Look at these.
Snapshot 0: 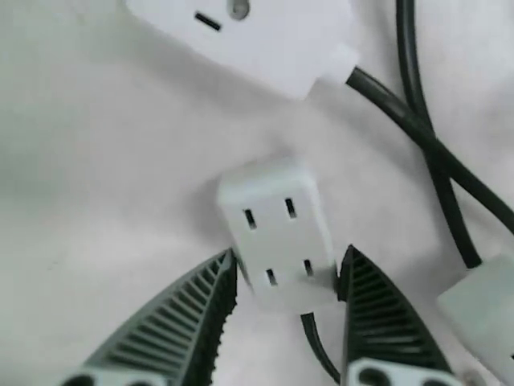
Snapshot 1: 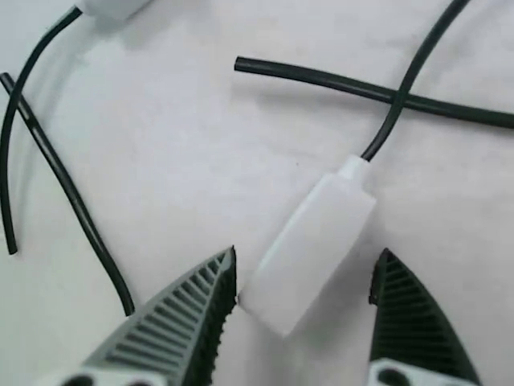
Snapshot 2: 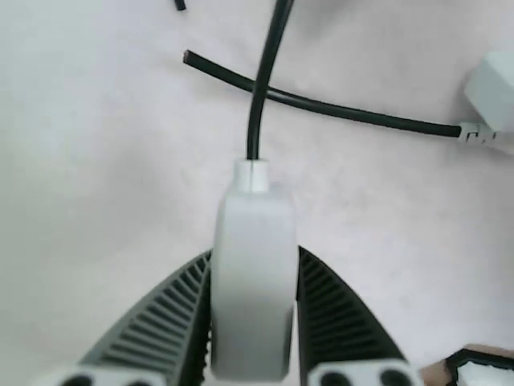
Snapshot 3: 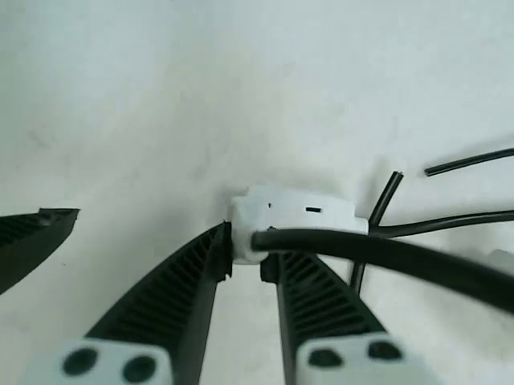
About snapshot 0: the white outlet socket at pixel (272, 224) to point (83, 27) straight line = 83 mm
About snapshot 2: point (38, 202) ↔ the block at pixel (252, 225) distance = 139 mm
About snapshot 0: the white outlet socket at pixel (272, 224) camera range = 113 mm
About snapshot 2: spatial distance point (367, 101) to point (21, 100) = 161 mm
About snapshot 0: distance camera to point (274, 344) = 157 mm
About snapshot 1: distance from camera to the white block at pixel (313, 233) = 127 mm
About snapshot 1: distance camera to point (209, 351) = 95 mm
